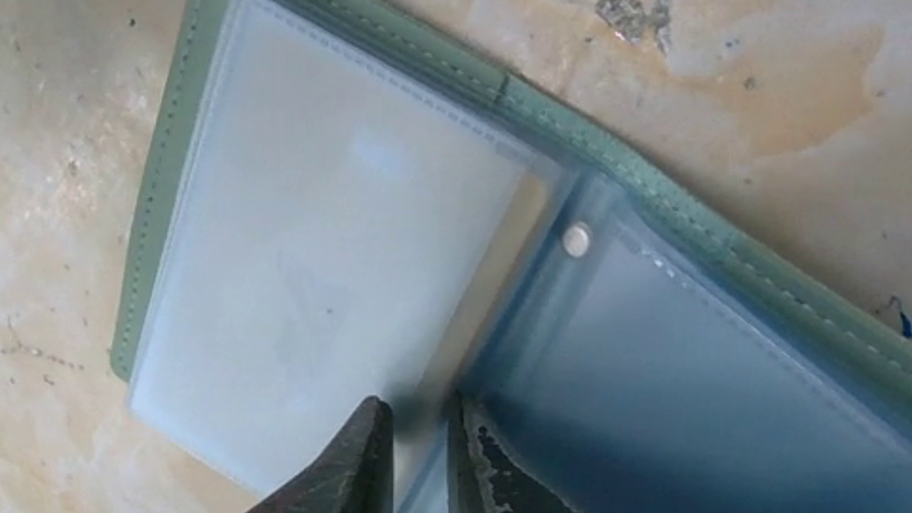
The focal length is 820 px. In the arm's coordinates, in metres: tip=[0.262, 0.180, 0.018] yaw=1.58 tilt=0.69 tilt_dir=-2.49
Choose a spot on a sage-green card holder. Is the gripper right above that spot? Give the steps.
Sage-green card holder: pixel (411, 244)
Going straight down, the gripper lands at: (421, 409)
Gap right in the image ~ -0.002 m
Gap up in the image ~ 0.031 m
Image right, in the arm's axes = (cos(yaw), sin(yaw)) = (cos(1.58), sin(1.58)) = (-0.009, 1.000)
Image up, in the arm's axes = (-sin(yaw), cos(yaw)) = (-1.000, -0.009)
Move = gap right * image right + gap up * image up = -0.002 * (-0.009, 1.000) + 0.031 * (-1.000, -0.009) = (-0.031, -0.002) m
Goal = tip + move = (0.262, 0.180) + (-0.031, -0.002) = (0.231, 0.178) m
Length of the move = sqrt((-0.031)**2 + (-0.002)**2) = 0.031 m
Lined up (within 0.02 m)? 0.031 >= 0.02, so no
